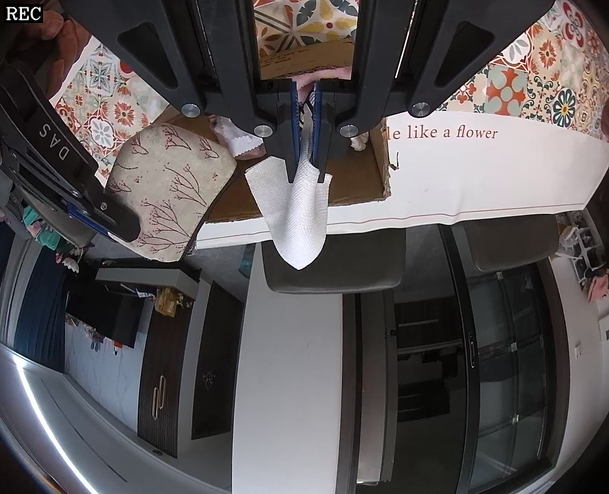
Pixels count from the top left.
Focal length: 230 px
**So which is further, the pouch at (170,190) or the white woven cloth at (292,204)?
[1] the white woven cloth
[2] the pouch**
2

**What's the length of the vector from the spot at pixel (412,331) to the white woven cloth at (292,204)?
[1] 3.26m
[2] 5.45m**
1

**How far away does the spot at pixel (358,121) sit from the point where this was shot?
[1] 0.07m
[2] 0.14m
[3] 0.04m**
1

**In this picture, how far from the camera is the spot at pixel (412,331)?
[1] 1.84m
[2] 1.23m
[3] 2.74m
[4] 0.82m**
3

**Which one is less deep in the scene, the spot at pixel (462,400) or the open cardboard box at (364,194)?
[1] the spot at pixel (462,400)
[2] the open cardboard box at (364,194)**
2

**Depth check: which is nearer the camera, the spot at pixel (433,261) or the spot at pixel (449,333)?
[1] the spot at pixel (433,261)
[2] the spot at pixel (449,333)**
1

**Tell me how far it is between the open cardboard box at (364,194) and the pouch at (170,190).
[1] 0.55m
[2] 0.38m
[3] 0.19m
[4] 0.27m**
3

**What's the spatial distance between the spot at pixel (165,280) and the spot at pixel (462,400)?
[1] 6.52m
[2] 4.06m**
2

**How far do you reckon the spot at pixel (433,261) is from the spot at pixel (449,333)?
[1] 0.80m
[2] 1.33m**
2

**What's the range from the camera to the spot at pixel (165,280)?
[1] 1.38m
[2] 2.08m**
2

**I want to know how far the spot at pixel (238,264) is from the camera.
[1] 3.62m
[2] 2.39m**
2

